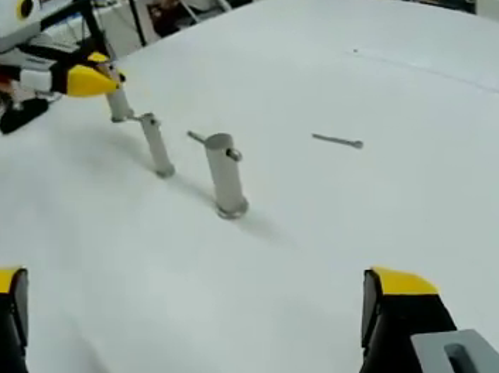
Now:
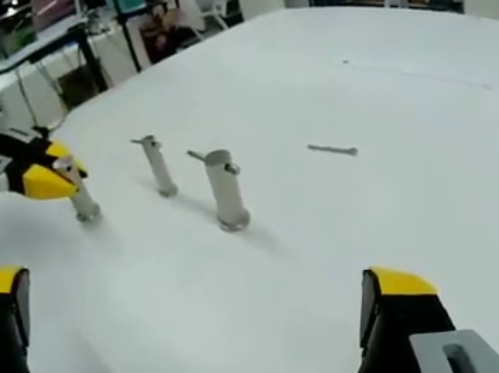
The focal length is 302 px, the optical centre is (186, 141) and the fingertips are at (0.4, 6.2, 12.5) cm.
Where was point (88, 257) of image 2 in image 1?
[81, 236]
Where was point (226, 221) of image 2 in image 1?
[224, 208]
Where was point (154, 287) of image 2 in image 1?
[146, 273]
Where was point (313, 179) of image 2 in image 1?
[316, 170]
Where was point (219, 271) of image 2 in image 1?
[214, 260]
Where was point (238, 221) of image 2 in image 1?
[236, 208]
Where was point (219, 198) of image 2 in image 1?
[218, 184]
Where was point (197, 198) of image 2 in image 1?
[194, 181]
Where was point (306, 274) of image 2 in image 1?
[304, 268]
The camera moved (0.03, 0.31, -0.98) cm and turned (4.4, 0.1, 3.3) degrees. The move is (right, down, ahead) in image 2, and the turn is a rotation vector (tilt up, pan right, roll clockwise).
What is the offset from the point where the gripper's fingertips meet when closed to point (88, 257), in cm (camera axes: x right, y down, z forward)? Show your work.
Same point in image 1: (81, 236)
Lens distortion: too large to triangulate
Depth ≈ 24.3 cm
Right of the camera ≈ -8.7 cm
Down from the camera ≈ 10.3 cm
Offset = (right, down, depth) - fingertips = (-8.7, 10.3, 24.3) - (0.4, 6.2, 12.5) = (-9.1, 4.1, 11.8) cm
Would closing now pinch that exact spot? no
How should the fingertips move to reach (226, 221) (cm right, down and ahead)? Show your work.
Same point in image 1: (224, 208)
Lens distortion: small
Corrected for the turn = (224, 208) rotated by (-4.4, -0.1, -3.3) degrees = (229, 230)
Disparity in y = 230 - 221 = 9 px, too small to triangulate
Depth ≈ 22.7 cm
Right of the camera ≈ 3.1 cm
Down from the camera ≈ 6.2 cm
Offset = (right, down, depth) - fingertips = (3.1, 6.2, 22.7) - (0.4, 6.2, 12.5) = (2.7, 0.0, 10.2) cm
Would closing now pinch that exact spot? no
